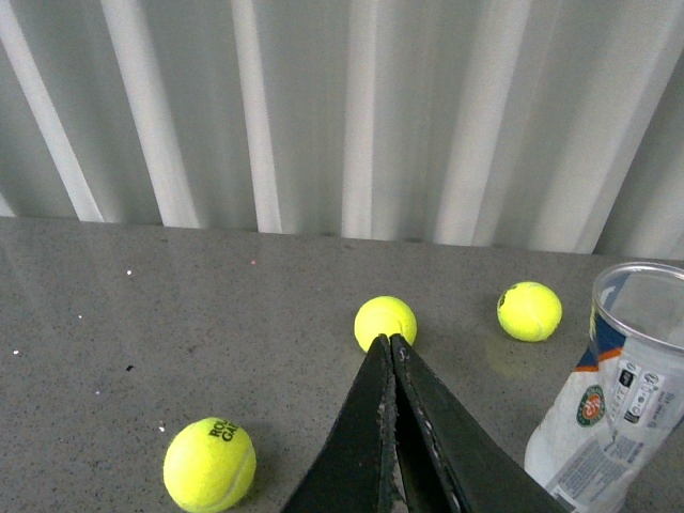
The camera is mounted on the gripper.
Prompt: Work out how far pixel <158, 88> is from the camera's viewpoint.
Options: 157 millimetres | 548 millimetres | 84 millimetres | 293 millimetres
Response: 548 millimetres

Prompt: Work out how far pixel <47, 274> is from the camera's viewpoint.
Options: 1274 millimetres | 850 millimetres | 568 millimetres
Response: 568 millimetres

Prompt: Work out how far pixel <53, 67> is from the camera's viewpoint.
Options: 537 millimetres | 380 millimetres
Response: 537 millimetres

